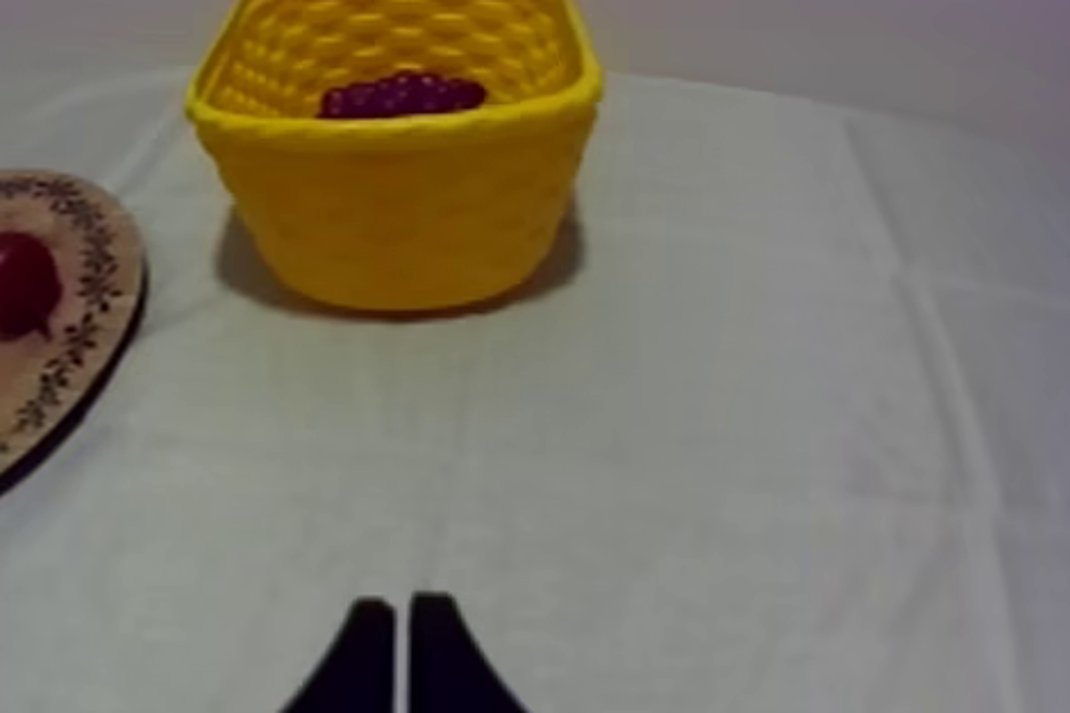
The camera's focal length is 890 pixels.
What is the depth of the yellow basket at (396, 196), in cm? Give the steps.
Physical size ≈ 15.7 cm
Opposite edges: (207, 153), (582, 153)
Size in pixels = 582 − 207 = 375 px
Depth = focal length × physical size / size in pixels = 890 × 15.7 / 375 = 37.3 cm
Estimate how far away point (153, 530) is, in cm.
32.1
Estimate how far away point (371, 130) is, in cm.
31.6
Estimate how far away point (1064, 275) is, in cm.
43.7
